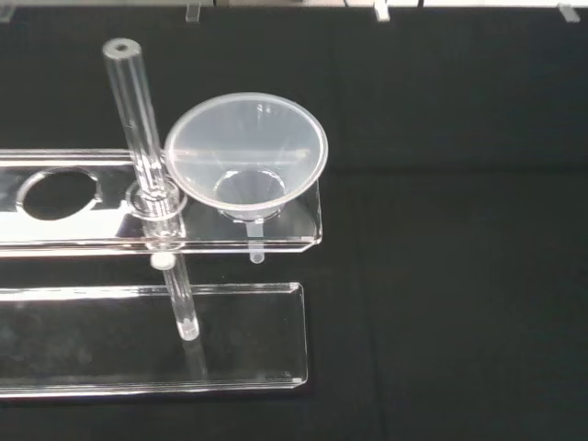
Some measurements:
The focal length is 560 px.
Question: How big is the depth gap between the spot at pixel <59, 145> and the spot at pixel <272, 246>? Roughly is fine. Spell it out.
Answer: thirty centimetres

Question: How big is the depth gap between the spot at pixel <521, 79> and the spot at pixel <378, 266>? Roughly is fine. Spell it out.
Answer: twenty centimetres

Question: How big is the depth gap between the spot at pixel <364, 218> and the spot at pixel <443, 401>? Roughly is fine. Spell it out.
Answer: twelve centimetres

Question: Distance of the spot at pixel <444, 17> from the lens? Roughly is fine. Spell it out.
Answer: eighty-two centimetres

